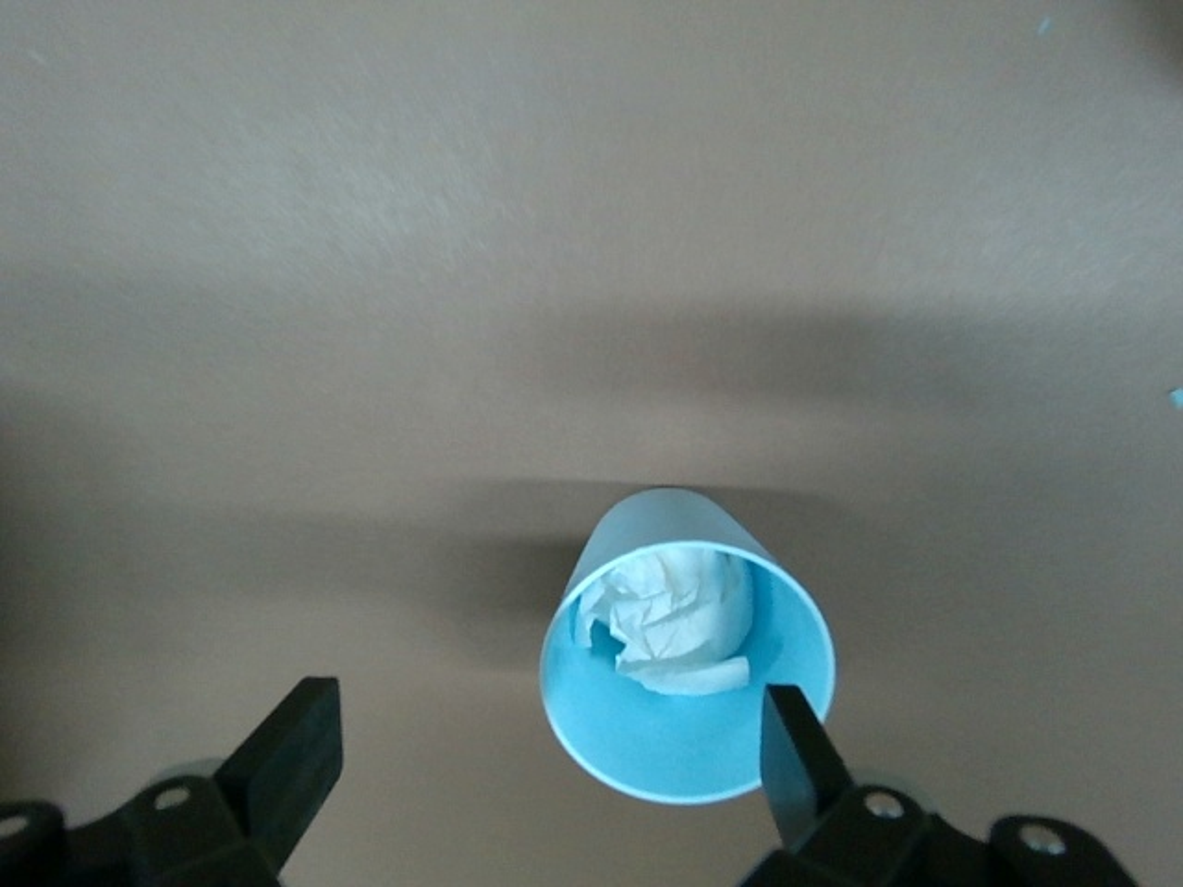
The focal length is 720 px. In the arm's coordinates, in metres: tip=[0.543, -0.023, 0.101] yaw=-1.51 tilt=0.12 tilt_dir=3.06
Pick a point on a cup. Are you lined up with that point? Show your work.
Cup: pixel (668, 749)
Spot straight below the gripper: (563, 641)
Gap right in the image ~ 0.030 m
Gap up in the image ~ -0.035 m
Image right, in the arm's axes = (cos(yaw), sin(yaw)) = (cos(-1.51), sin(-1.51)) = (0.061, -0.998)
Image up, in the arm's axes = (-sin(yaw), cos(yaw)) = (0.998, 0.061)
Move = gap right * image right + gap up * image up = 0.030 * (0.061, -0.998) + (-0.035) * (0.998, 0.061) = (-0.033, -0.032) m
New position = tip + move = (0.543, -0.023) + (-0.033, -0.032) = (0.510, -0.055) m
Length of the move = sqrt((-0.033)**2 + (-0.032)**2) = 0.046 m
Lined up (within 0.02 m)? 0.046 >= 0.02, so no
